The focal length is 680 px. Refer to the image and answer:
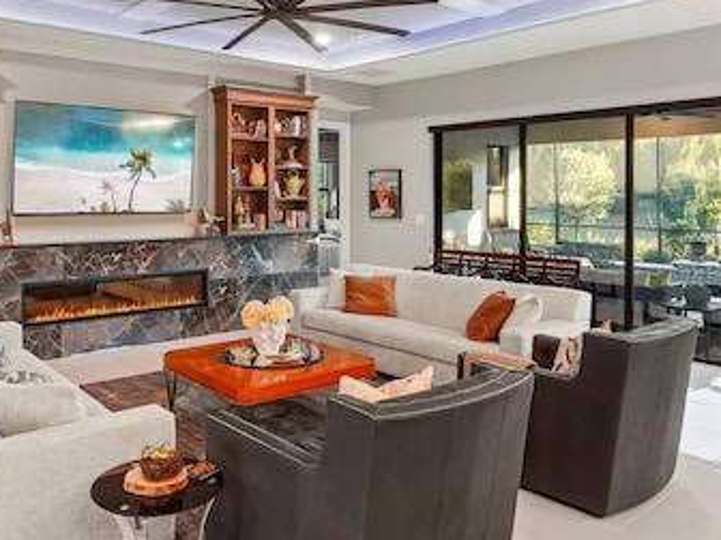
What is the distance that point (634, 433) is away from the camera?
3368mm

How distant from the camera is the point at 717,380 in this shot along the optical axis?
5958 mm

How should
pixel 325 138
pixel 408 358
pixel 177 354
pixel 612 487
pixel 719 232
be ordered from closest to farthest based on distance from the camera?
pixel 612 487
pixel 177 354
pixel 408 358
pixel 719 232
pixel 325 138

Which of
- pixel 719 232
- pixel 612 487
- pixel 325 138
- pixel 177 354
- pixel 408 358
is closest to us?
pixel 612 487

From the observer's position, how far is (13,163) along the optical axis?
5772mm

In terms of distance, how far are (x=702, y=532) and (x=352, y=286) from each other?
3.51m

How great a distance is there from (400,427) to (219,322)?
548 centimetres

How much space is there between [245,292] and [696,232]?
14.6 feet

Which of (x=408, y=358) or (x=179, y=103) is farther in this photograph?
(x=179, y=103)

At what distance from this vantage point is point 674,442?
374cm

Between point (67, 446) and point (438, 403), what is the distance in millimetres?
1372

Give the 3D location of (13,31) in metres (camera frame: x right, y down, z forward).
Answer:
(-3.03, -2.09, 5.53)

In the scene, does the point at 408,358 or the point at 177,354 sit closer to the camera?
the point at 177,354

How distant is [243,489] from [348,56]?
625 centimetres

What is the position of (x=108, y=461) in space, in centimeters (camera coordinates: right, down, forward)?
(-96, 72, 258)

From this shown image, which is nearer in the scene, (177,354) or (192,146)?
(177,354)

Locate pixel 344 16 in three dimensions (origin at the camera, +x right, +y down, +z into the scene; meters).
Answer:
(-0.16, -2.37, 6.17)

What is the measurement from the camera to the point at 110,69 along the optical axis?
20.9 ft

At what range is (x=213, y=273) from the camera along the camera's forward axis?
7128 mm

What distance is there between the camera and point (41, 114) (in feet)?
19.2

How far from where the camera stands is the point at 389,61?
24.5 ft

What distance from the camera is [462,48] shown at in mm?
6848

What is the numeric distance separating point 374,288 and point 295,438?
87.4 inches
